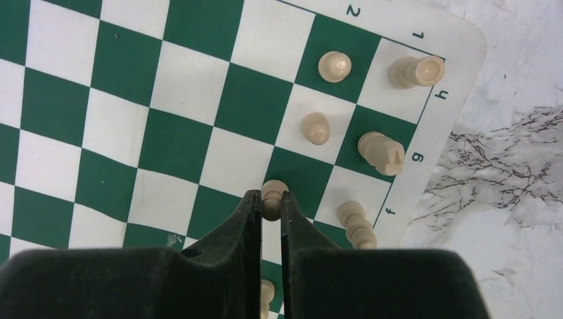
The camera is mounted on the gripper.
Query: Find: distance between gripper tips and the small round-headed pawn at x=334, y=63.
Result: 2.8 inches.
Query: Find: distance between gripper tips and the board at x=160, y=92.
Result: 3.4 inches.
